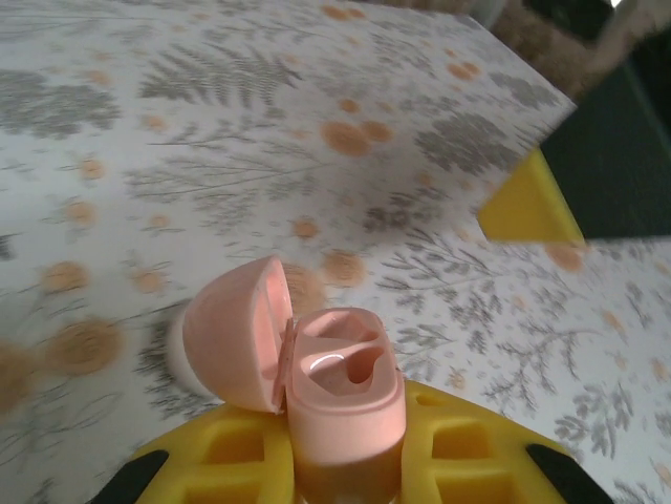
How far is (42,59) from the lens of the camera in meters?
0.29

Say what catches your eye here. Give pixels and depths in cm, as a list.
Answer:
- charging case [344,383]: 7.6 cm

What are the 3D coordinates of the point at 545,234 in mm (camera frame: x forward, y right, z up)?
(140, 71, 6)

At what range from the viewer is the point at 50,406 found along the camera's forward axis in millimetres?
167

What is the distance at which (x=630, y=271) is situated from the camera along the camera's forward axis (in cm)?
38.7

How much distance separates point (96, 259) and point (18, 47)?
0.20 meters

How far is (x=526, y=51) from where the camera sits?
0.72m

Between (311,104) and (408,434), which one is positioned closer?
(408,434)

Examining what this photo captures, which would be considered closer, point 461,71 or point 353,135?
point 353,135

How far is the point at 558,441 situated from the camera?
24.3 cm

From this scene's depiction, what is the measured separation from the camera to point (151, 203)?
9.69 inches

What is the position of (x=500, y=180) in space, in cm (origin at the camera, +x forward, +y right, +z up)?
(40.8, 16.2, 7.3)

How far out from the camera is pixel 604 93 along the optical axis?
4.84 inches

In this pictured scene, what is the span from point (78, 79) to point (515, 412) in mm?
370

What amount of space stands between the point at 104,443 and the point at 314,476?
0.472ft

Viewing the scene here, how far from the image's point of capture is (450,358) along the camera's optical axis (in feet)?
0.83

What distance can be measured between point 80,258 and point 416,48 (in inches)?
19.61

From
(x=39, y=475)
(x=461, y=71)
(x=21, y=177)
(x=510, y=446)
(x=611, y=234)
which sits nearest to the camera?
(x=510, y=446)
